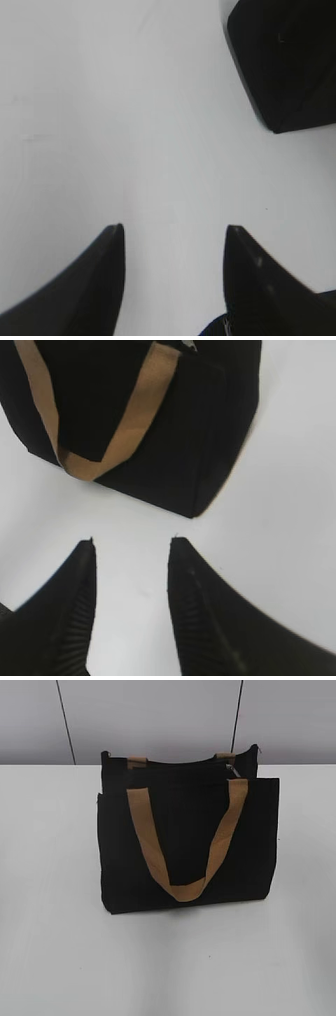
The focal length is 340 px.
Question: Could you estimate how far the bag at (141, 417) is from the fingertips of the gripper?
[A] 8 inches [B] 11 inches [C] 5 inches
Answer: A

